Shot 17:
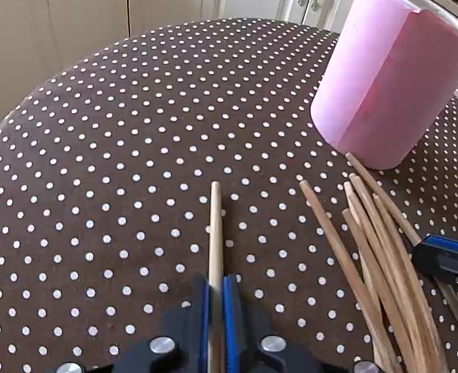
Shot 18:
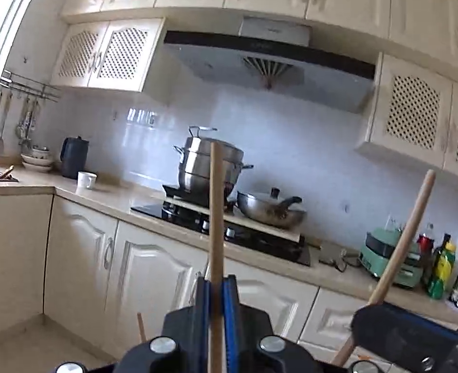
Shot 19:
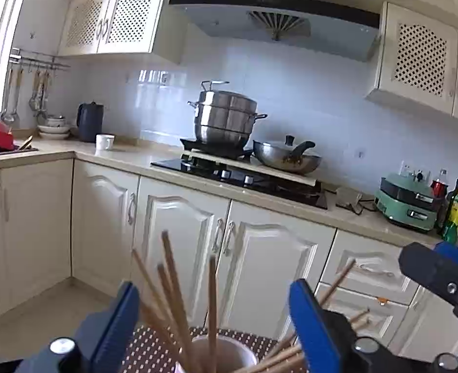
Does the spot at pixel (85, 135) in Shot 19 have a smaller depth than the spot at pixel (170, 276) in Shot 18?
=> No.
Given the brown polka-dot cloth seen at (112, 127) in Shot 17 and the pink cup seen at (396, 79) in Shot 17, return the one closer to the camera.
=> The pink cup.
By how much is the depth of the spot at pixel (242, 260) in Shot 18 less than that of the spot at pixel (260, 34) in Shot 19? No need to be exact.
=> 38 centimetres.
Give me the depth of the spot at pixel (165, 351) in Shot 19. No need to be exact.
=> 36 centimetres.
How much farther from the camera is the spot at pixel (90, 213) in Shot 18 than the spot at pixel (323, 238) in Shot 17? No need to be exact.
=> 95 centimetres.
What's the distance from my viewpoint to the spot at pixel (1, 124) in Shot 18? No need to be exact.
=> 123 centimetres.
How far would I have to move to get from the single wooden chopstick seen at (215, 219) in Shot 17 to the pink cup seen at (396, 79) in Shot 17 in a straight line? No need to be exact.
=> 12 centimetres.
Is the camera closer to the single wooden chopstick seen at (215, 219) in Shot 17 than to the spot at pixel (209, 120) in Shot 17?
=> Yes.
